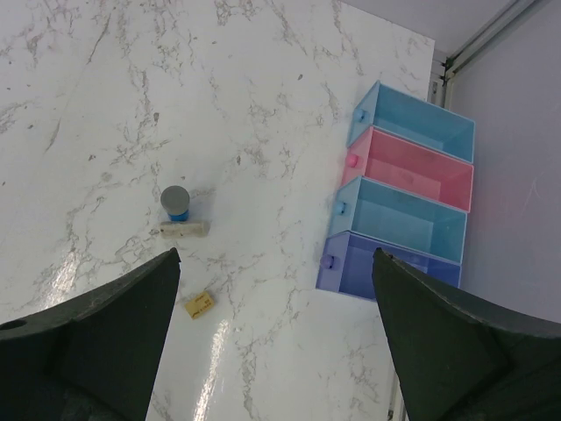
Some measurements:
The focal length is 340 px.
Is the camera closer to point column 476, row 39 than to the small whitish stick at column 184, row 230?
No.

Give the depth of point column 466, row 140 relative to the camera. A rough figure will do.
0.51 m.

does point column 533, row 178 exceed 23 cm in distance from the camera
Yes.

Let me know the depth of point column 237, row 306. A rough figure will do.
0.44 m.

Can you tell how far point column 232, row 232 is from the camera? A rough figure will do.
0.46 m.

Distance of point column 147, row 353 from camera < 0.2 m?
Yes.

